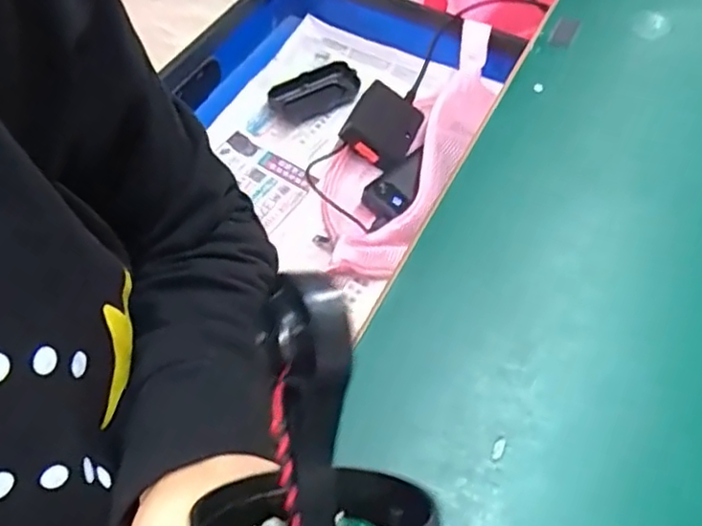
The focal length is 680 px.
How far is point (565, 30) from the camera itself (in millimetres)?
499

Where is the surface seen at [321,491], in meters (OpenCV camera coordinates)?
(-0.006, 0.049, 0.144)

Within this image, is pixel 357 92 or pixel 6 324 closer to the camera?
pixel 6 324

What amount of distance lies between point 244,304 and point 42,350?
111 mm

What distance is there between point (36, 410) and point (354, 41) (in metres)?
0.735

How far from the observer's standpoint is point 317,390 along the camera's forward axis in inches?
5.46

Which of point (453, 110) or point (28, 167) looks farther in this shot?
point (453, 110)

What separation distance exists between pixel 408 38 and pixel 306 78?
5.29 inches

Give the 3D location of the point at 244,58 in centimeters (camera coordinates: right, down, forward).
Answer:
(-12.7, -24.3, 79.8)

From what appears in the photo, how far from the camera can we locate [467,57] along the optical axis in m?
0.796

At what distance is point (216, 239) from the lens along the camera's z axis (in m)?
0.332

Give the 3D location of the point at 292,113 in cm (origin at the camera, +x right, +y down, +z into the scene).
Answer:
(-6.9, -17.5, 78.8)

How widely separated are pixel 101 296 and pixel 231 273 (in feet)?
0.286

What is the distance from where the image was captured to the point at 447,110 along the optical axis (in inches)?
34.13

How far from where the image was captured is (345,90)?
80.6cm

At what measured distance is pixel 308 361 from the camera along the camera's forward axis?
137 millimetres

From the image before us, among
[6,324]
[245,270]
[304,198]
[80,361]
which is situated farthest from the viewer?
[304,198]

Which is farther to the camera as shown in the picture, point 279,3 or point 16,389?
point 279,3

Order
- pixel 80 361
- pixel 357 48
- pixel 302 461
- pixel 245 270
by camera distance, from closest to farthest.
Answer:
pixel 302 461, pixel 80 361, pixel 245 270, pixel 357 48

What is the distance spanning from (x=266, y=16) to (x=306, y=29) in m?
0.053

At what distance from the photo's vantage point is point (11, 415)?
196mm

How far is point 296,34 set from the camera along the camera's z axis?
2.784 feet

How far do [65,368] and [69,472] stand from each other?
0.034 m
